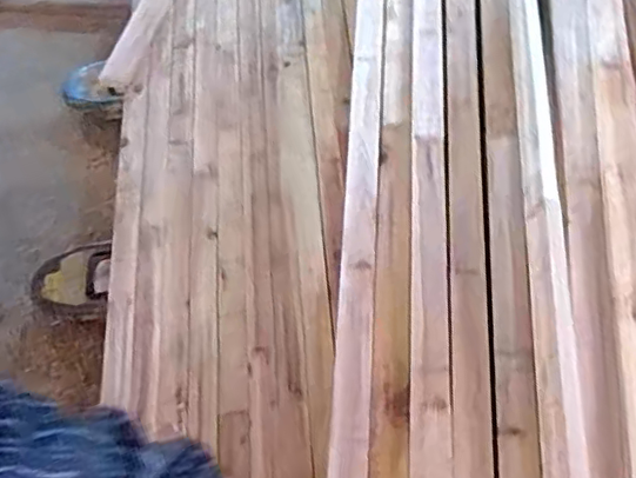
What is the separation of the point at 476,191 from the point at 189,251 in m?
0.46

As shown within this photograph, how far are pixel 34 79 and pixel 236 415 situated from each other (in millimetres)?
1192

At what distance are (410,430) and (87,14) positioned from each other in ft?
5.06

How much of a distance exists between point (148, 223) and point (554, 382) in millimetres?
691

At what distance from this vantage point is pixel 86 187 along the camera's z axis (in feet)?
5.04

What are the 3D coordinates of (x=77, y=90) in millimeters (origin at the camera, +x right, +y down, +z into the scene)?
(-573, -355, 1601)

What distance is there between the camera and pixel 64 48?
1753mm

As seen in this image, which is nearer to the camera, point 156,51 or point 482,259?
point 482,259

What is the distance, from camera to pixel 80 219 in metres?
1.48

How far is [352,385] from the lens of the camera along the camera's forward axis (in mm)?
712

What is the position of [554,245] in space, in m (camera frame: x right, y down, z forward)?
(0.239, 0.007, 0.661)

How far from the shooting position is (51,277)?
4.469 ft

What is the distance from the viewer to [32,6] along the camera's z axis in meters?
1.80

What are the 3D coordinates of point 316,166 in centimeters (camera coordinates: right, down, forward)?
(-0.1, -11.8, 108.1)

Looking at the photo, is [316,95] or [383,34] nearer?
[383,34]

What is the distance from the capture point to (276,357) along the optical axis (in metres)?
0.95

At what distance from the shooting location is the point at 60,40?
176.6cm

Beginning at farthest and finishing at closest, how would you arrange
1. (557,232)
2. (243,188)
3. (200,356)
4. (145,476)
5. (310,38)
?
(310,38) > (243,188) > (200,356) > (557,232) > (145,476)

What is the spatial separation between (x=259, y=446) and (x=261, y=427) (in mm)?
26

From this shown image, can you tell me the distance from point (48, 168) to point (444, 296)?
1165mm

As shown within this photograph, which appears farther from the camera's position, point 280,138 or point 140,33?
point 140,33

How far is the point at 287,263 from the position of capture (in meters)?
1.00

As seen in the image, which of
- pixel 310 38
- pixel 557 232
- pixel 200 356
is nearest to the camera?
pixel 557 232
